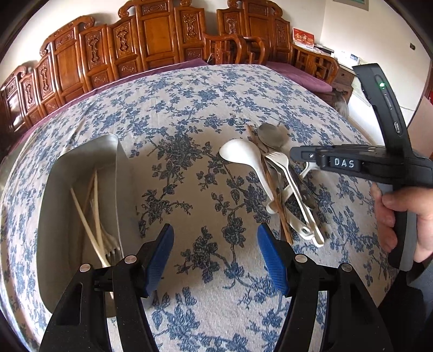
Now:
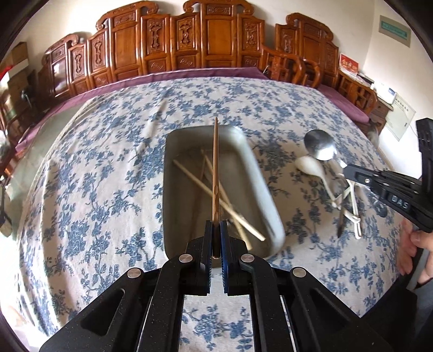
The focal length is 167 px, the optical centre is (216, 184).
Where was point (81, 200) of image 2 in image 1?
[18, 241]
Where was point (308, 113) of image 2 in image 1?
[244, 89]
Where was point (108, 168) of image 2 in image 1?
[32, 207]
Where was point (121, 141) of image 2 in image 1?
[42, 175]
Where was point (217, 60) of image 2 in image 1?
[158, 59]
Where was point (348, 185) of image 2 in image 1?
[300, 171]
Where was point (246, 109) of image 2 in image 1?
[160, 104]
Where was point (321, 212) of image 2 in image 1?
[247, 224]
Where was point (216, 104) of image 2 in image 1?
[128, 108]
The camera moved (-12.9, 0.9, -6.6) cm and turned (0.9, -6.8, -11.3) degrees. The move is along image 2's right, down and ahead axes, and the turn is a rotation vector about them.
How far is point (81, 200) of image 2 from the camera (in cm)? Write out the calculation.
Match in image 1: (18, 241)
Lens distortion: too large to triangulate
Estimated depth ≈ 22.6 cm
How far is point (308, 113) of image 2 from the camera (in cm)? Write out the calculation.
Match in image 1: (244, 89)
Lens distortion: too large to triangulate
Estimated depth ≈ 43.7 cm
